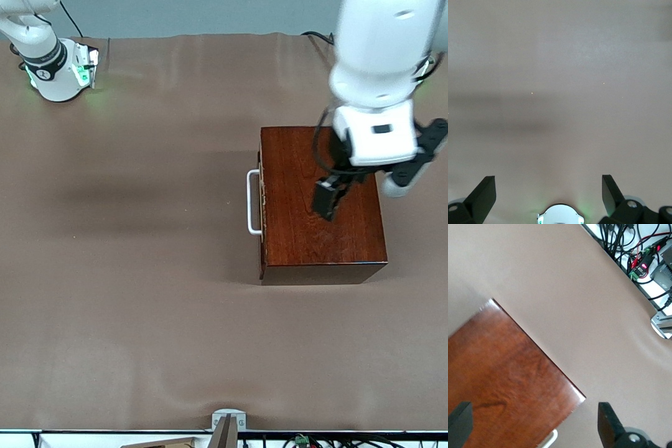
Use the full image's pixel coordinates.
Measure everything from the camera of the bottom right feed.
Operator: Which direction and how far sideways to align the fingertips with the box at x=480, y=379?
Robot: Left by 112 millimeters.
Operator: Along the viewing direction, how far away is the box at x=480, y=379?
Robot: 387 millimeters.
